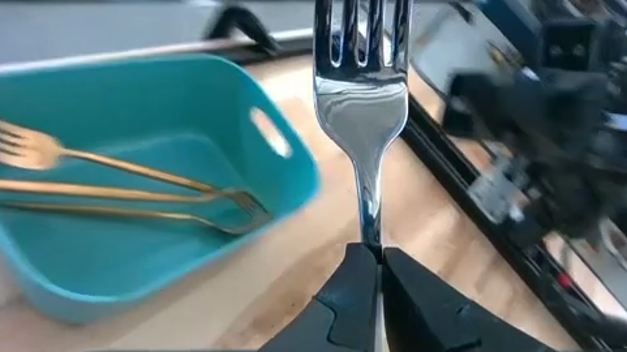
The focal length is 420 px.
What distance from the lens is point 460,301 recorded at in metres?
0.071

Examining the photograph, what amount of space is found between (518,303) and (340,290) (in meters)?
0.510

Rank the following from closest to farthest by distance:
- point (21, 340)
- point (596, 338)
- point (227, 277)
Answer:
1. point (21, 340)
2. point (227, 277)
3. point (596, 338)

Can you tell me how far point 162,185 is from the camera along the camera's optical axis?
1.114 feet

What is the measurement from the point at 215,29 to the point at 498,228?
0.434 metres

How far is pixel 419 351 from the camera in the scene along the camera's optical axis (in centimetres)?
6.9

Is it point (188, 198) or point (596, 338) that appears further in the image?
point (596, 338)

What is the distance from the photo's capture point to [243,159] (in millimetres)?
381

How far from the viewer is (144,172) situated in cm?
29.8

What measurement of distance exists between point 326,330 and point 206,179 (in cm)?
32.0

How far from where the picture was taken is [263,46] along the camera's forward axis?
1.633ft

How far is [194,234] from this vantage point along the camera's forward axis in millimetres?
331

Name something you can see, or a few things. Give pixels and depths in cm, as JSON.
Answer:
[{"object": "fork", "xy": [365, 71], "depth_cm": 10.4}]

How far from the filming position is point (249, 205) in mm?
363

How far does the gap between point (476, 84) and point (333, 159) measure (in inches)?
8.10

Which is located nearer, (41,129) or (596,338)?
(41,129)

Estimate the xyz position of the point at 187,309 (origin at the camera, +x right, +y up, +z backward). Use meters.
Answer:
(-0.089, -0.094, -0.300)

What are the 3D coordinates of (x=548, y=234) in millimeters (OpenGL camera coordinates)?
(299, -74, -515)
